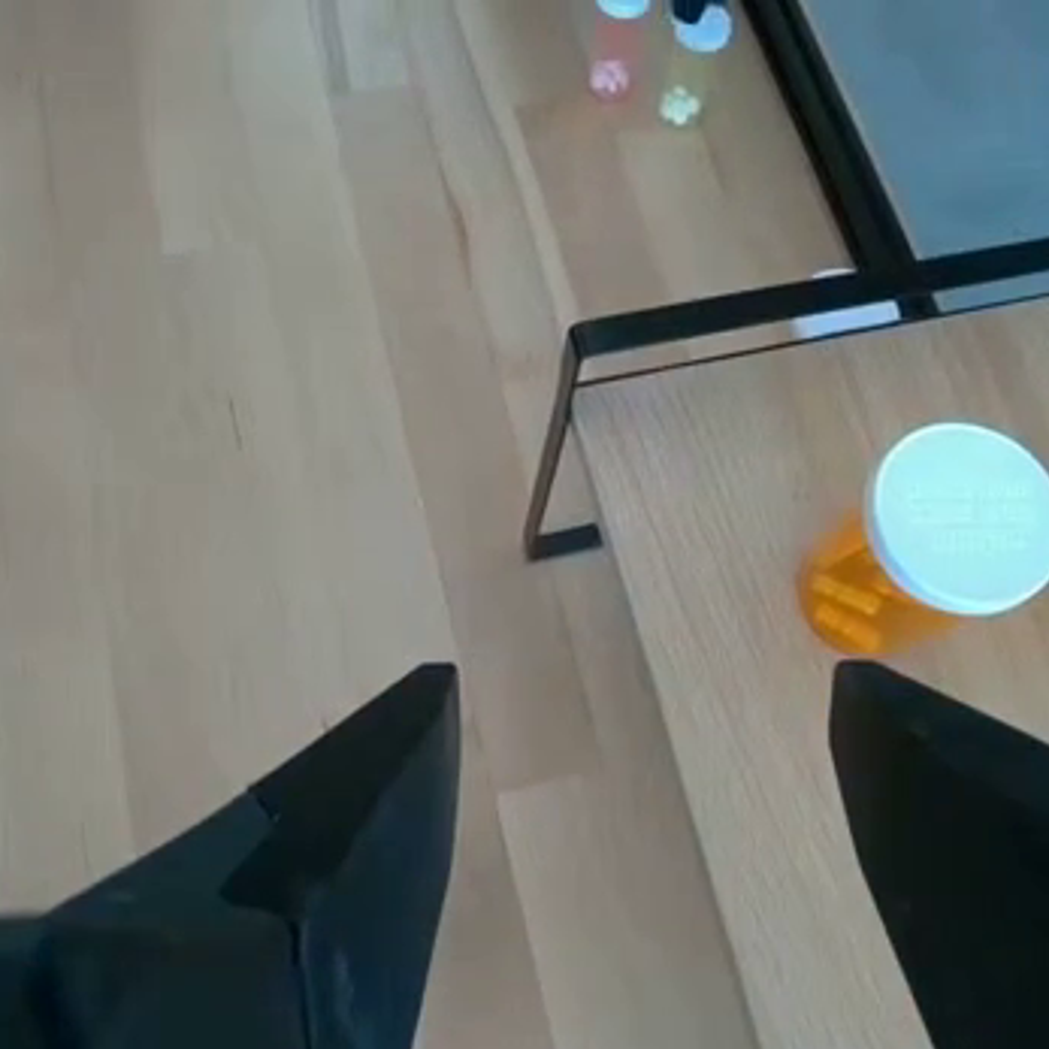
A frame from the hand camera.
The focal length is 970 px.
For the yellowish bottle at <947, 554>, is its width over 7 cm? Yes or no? No
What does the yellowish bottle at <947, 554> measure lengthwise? Roughly 7.4 cm at its longest.
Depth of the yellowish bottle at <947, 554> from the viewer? About 22.2 cm from the camera.
